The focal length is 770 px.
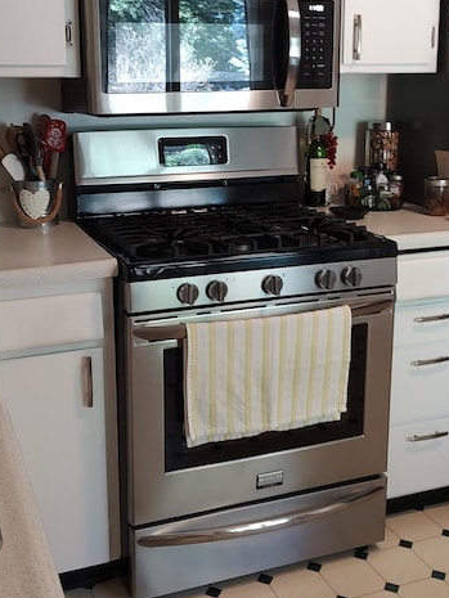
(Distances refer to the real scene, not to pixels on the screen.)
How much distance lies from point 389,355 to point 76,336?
0.92 metres

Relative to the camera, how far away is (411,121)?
281 cm

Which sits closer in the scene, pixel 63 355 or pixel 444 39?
pixel 63 355

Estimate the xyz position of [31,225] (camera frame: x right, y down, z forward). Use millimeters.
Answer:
(-590, -225, 2339)

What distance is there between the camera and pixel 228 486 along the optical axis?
2.19 metres

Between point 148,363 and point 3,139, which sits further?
point 3,139

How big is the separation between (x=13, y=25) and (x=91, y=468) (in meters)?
1.23

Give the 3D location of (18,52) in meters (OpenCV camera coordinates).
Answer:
(-0.57, -0.68, 2.07)

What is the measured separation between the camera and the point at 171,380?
2.06 m

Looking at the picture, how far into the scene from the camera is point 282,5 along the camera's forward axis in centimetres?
225

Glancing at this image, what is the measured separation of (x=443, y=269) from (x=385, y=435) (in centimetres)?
54

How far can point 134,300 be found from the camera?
6.41 ft

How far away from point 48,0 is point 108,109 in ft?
1.12

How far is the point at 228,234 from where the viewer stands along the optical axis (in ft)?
7.15

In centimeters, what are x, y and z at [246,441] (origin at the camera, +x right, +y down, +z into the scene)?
(6, 39, 219)

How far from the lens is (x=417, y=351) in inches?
97.3

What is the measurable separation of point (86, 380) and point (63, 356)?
90 millimetres

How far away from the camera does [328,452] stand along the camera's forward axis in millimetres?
2295

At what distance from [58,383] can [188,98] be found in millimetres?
885

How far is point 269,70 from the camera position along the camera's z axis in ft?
7.55

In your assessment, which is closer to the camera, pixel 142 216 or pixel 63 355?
pixel 63 355
